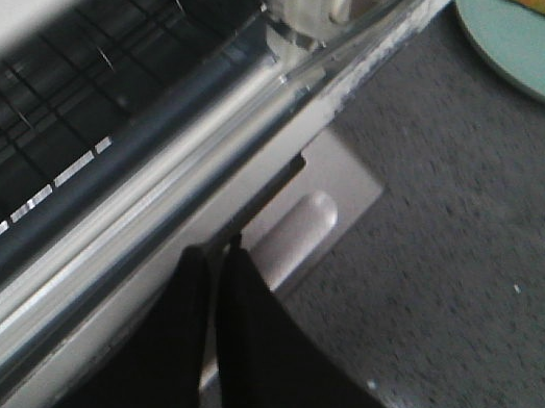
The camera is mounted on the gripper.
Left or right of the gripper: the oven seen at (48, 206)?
Left.
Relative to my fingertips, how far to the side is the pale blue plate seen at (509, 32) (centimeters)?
Right by 19.5 centimeters.
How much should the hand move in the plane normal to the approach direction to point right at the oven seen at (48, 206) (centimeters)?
Left by 9.1 centimeters, down by 6.4 centimeters.
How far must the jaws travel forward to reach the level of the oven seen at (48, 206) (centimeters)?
About 16.2 centimeters.
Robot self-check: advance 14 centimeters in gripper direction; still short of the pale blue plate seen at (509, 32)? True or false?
True.
